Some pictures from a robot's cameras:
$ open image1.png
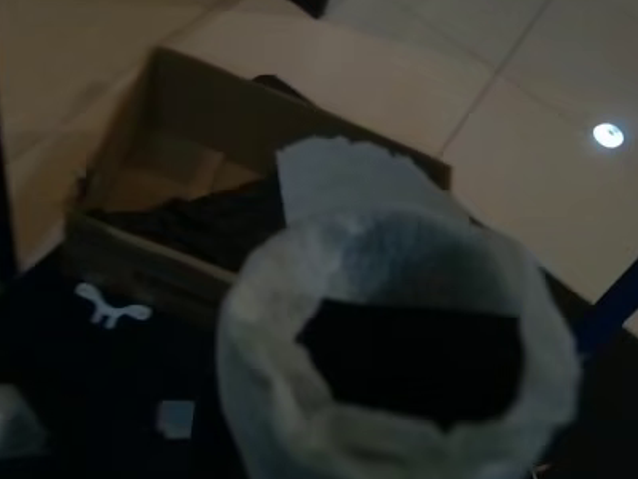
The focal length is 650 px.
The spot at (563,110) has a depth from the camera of 116.0 cm.
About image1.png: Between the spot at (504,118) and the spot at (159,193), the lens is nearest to the spot at (159,193).
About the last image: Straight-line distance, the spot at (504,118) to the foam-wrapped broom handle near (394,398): 108.1 cm.
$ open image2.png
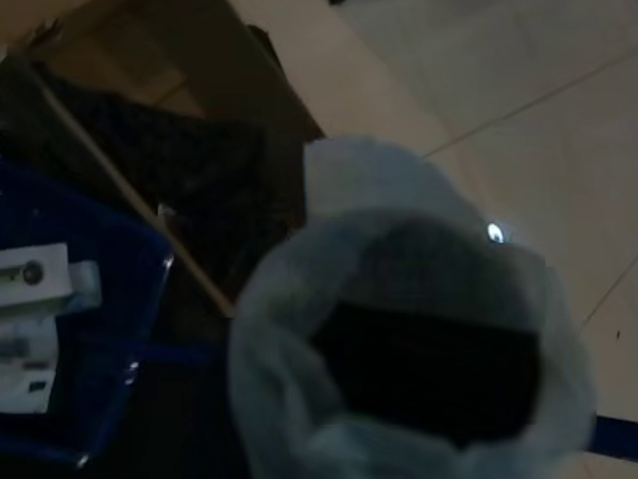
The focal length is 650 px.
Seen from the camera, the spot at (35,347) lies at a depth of 59.2 cm.
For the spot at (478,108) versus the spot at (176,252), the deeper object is the spot at (478,108).
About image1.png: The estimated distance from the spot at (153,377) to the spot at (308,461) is 64.9 cm.
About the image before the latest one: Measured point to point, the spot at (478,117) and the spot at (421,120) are 11.0 cm apart.
